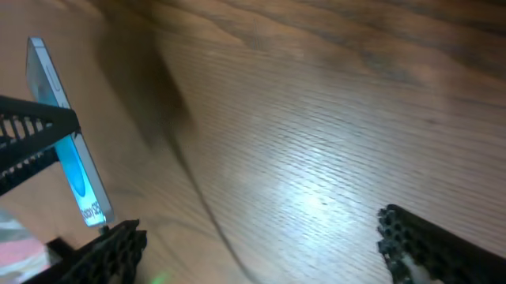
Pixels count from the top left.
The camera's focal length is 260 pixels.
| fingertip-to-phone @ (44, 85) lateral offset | 151 mm to the left |
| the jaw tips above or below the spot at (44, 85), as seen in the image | below |
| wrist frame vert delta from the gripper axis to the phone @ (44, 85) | 31 mm up |
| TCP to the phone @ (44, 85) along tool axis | 112 mm |
